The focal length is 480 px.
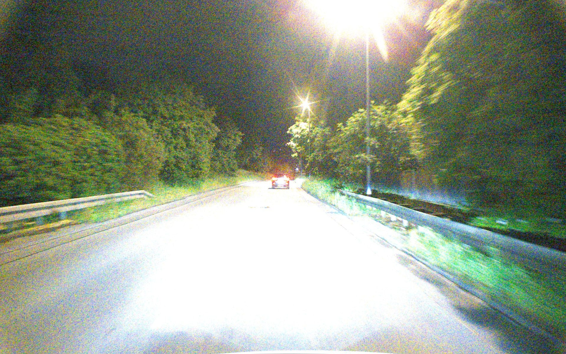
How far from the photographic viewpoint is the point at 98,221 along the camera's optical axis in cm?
1339

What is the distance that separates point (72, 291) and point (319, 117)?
48.3 metres

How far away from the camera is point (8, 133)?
11.1m

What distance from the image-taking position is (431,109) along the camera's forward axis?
24.4 feet

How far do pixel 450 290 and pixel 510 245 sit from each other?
113 centimetres

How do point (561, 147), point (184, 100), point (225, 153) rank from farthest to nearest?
point (225, 153) > point (184, 100) > point (561, 147)

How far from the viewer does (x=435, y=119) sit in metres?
7.55

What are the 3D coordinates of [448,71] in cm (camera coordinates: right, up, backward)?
(257, 156, -739)

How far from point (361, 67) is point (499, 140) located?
28.2 metres

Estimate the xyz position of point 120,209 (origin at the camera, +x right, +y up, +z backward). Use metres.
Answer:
(-5.27, -0.99, -15.53)

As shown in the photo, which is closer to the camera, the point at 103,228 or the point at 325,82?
the point at 103,228

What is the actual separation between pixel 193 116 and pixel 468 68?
25514mm

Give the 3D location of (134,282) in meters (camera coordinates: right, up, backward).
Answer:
(-2.06, -1.40, -6.68)

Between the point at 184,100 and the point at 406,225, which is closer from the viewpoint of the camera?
the point at 406,225

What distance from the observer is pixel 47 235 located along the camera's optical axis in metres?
10.8

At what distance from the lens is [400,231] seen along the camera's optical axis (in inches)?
466

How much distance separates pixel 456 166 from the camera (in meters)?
7.94

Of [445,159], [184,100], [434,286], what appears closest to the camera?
[434,286]

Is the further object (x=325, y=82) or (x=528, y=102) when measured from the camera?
(x=325, y=82)

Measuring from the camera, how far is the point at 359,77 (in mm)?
32168

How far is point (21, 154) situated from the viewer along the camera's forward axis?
11148 millimetres

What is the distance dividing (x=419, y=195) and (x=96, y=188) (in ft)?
32.3

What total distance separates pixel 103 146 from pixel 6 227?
4670 mm
